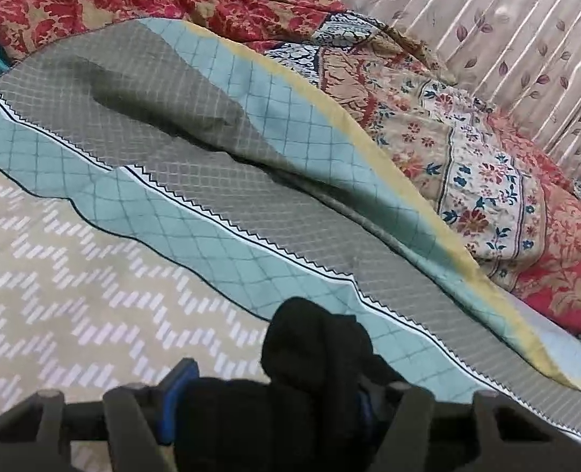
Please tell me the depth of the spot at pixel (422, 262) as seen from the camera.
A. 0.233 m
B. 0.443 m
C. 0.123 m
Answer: B.
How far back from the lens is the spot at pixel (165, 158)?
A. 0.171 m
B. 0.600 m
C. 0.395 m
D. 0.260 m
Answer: C.
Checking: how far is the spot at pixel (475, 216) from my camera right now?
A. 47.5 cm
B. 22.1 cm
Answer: A.
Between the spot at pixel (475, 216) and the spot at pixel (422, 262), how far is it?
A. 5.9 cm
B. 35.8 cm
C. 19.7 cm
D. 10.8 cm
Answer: D.
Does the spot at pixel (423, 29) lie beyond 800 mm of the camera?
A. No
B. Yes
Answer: B.
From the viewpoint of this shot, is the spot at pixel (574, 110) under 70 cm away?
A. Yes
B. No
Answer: B.
